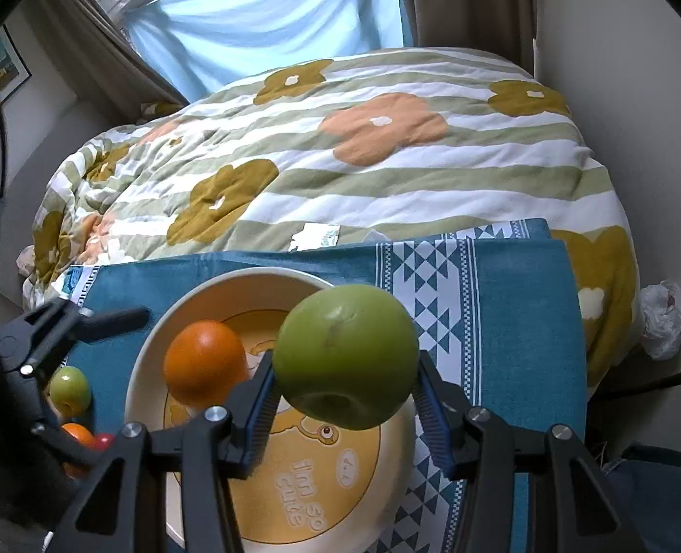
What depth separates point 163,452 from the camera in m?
0.061

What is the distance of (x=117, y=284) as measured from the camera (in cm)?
28.9

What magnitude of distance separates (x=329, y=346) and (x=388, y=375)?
21 mm

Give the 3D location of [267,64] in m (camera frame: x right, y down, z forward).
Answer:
(-0.352, -1.011, 1.111)

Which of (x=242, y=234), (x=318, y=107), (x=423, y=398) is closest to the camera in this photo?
(x=423, y=398)

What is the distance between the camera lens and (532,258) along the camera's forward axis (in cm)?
17.3

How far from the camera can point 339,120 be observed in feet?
2.076

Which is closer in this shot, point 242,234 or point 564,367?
point 564,367

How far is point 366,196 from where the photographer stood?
519 millimetres

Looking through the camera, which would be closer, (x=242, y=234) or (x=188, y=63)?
(x=242, y=234)

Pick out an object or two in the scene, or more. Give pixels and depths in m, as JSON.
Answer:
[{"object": "blue cloth", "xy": [513, 329], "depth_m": 0.157}, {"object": "bowl", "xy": [151, 368], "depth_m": 0.184}, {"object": "green apple", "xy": [347, 356], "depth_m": 0.084}, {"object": "orange", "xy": [205, 363], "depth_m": 0.146}]

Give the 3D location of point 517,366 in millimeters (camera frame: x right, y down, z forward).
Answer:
(104, 53, 146)

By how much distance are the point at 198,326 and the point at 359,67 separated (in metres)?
0.915

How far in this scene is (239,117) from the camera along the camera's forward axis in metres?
0.818

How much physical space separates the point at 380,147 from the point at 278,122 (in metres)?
0.329

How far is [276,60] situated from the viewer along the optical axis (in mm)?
1092

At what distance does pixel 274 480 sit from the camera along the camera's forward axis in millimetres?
146

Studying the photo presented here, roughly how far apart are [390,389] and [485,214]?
40.4 centimetres
